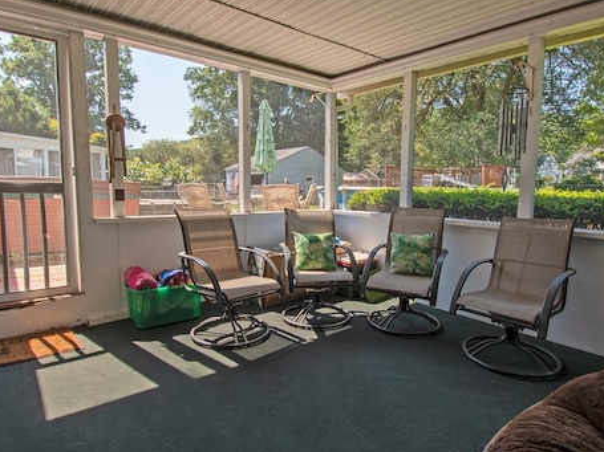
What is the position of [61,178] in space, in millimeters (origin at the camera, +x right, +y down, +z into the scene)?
(-2063, -412, 3502)

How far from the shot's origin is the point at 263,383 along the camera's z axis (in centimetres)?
257

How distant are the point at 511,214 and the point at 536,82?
46.9 inches

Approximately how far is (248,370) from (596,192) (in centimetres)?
311

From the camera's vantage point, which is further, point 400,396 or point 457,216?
point 457,216

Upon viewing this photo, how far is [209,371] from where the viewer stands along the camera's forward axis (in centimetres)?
273

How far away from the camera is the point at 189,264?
133 inches

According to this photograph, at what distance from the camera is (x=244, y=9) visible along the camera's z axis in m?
3.18

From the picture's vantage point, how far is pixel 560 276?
268cm

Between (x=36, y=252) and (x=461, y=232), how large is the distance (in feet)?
12.7

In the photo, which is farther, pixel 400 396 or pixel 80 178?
pixel 80 178

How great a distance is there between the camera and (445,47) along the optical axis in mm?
3916

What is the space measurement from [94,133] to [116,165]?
389mm

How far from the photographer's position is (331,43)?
391 cm

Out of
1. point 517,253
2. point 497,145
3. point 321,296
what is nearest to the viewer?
point 517,253

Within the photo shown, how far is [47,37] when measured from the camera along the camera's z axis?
130 inches

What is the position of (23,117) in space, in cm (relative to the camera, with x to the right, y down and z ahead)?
(-229, -90, 335)

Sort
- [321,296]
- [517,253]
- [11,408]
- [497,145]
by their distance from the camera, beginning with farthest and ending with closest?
[321,296] → [497,145] → [517,253] → [11,408]

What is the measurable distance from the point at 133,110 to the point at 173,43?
763 mm

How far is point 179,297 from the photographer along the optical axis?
3.64m

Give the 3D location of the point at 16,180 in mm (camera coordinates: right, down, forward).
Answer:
(-2328, -370, 3334)

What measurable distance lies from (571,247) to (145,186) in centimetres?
386
